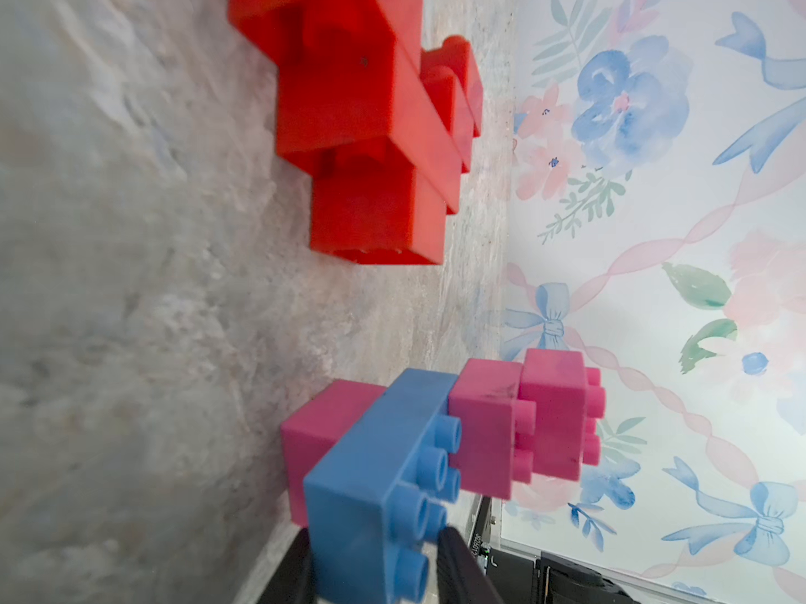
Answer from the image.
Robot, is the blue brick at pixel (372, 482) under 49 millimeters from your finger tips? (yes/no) yes
